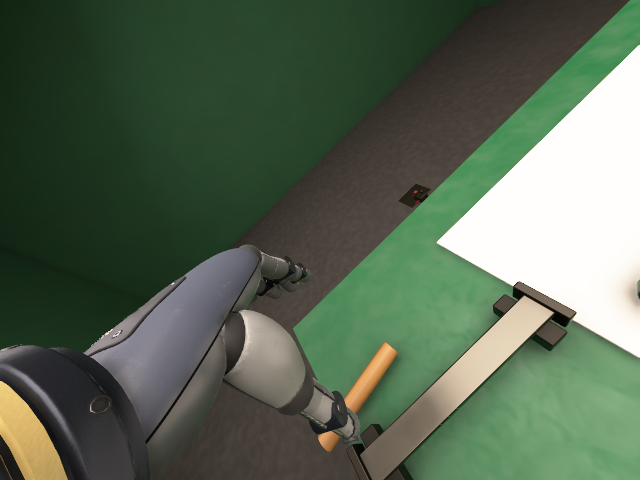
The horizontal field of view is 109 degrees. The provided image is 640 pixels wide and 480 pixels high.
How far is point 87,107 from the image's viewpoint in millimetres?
1525

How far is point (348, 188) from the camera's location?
1.943 m

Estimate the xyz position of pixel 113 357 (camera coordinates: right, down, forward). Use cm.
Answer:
(-5.8, 3.3, 6.4)

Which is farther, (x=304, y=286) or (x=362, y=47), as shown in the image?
(x=362, y=47)

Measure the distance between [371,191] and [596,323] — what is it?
1.562 meters

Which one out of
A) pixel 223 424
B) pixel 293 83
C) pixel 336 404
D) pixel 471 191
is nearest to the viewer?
pixel 336 404

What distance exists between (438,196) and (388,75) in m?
2.524

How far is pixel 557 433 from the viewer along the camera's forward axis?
0.255 metres

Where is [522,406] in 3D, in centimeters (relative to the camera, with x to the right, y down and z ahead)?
(24.9, 20.4, 28.0)

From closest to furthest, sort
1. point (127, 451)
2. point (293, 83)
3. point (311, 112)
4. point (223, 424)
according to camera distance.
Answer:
point (127, 451)
point (223, 424)
point (293, 83)
point (311, 112)

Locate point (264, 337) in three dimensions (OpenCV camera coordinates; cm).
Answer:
(-2.2, 3.9, 9.2)

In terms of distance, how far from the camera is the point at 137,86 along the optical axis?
62.44 inches

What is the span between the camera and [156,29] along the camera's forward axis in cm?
150.3

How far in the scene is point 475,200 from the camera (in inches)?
18.18

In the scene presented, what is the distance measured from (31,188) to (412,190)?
8.636ft

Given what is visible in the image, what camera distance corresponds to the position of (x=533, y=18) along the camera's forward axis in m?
1.879

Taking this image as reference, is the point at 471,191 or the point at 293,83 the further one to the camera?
the point at 293,83

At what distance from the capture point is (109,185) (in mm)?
1767

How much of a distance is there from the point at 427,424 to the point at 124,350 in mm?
342

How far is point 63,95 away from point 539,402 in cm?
250.2

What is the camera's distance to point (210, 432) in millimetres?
1349

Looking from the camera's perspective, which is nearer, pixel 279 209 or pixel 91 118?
pixel 91 118

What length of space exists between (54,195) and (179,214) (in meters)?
0.778
